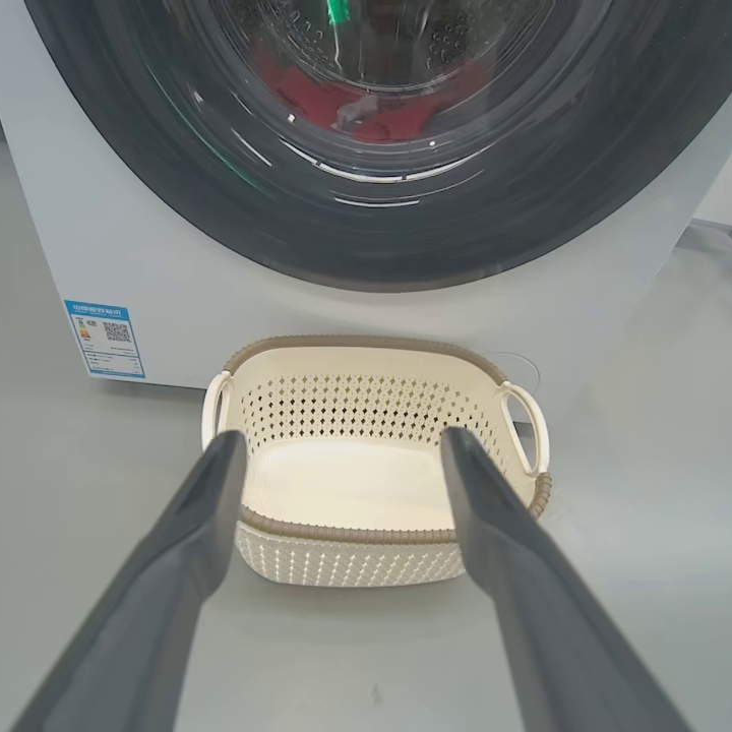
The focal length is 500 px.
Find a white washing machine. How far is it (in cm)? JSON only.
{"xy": [174, 294], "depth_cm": 41.4}
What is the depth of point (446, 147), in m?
0.346
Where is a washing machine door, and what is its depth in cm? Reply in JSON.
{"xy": [397, 250], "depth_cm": 35.1}
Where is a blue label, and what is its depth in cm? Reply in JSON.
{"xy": [106, 340], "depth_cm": 46.3}
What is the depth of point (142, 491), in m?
0.451
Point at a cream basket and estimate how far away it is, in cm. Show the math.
Pixel: (356, 351)
Opposite edges: (376, 337), (376, 587)
Size in the image = 587 - 337 = 250 px
True size ≈ 20.2 cm
Distance from the camera = focal length · true size / size in the image = 500 · 20.2 / 250 = 40.4 cm
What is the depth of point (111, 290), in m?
0.416
